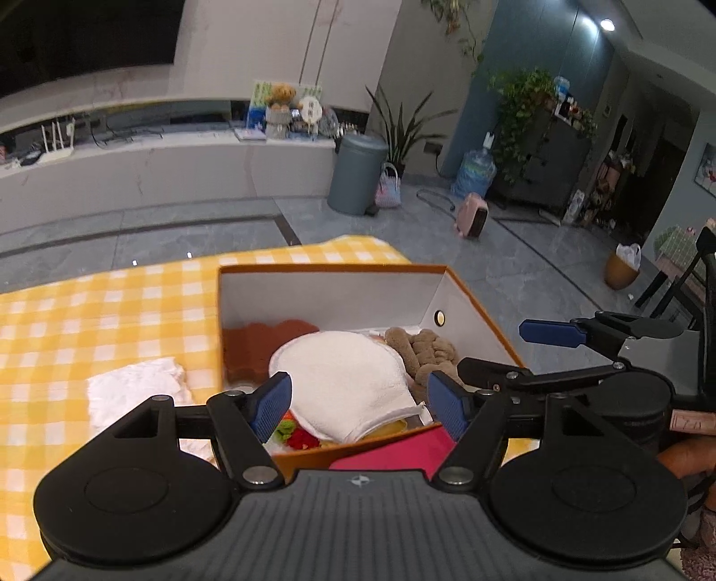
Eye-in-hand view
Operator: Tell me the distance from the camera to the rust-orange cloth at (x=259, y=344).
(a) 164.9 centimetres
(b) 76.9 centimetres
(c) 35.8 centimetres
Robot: c
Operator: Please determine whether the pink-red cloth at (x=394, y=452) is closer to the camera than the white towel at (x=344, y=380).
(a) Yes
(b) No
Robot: a
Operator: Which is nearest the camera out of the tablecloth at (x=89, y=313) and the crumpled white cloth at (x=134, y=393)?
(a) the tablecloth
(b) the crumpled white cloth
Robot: b
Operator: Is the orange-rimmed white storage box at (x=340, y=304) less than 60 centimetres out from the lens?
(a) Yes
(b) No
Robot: a
